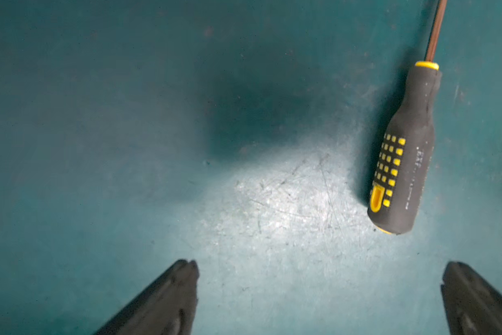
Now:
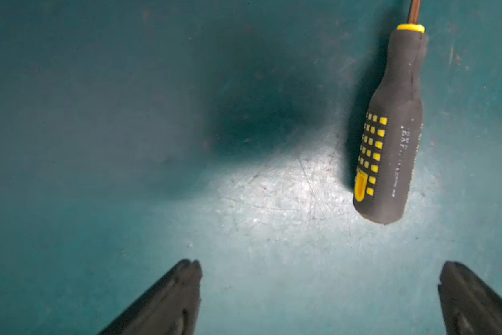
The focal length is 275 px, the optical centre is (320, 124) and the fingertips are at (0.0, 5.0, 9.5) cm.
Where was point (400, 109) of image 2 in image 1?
[417, 132]
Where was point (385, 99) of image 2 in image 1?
[404, 123]
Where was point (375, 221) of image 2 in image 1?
[389, 230]
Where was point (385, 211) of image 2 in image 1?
[398, 221]
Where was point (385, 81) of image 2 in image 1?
[403, 108]
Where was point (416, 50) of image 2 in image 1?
[432, 84]
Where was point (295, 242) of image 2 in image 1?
[311, 249]
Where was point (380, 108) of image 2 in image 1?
[400, 130]
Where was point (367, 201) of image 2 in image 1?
[382, 211]
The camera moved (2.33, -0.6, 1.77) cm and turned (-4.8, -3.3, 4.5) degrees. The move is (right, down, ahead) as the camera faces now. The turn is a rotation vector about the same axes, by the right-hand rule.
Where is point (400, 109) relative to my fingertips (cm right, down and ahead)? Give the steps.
In image 1: (417, 132)
Lens distortion: small
With the camera's turn undone = (417, 132) rotated by (4.8, 3.3, -4.5) degrees = (435, 100)
Shift in x = 435 - 400 = 35 px
Pixels from centre = 435 - 320 = 115 px
Depth = (focal length * move right - pixels from centre * move ahead) / shift = (275 * 2.33 - 115 * 1.77) / 35 = (640.75 - 203.55) / 35 = 437.2 / 35 = 12.5 cm
Right of the camera = (x - centre x) * depth / focal length = (400 - 320) * 12.5 / 275 = 3.6 cm
Down from the camera = (y - centre y) * depth / focal length = (109 - 124) * 12.5 / 275 = -0.7 cm
From the fingertips = (right, down, depth) - fingertips = (3.6, -0.7, 12.5) - (0.0, 5.0, 9.5) = (3.6, -5.7, 3.0) cm
Between the fingers? no
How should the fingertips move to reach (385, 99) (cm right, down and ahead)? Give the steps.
In image 1: (404, 123)
Lens distortion: small
With the camera's turn undone = (404, 123) rotated by (4.8, 3.3, -4.5) degrees = (421, 92)
Shift in x = 421 - 385 = 36 px
Pixels from centre = 421 - 320 = 101 px
Depth = (focal length * move right - pixels from centre * move ahead) / shift = (275 * 2.33 - 101 * 1.77) / 36 = (640.75 - 178.77) / 36 = 461.98 / 36 = 12.8 cm
Right of the camera = (x - centre x) * depth / focal length = (385 - 320) * 12.8 / 275 = 3.0 cm
Down from the camera = (y - centre y) * depth / focal length = (99 - 124) * 12.8 / 275 = -1.2 cm
From the fingertips = (right, down, depth) - fingertips = (3.0, -1.2, 12.8) - (0.0, 5.0, 9.5) = (3.0, -6.2, 3.3) cm
Between the fingers? no
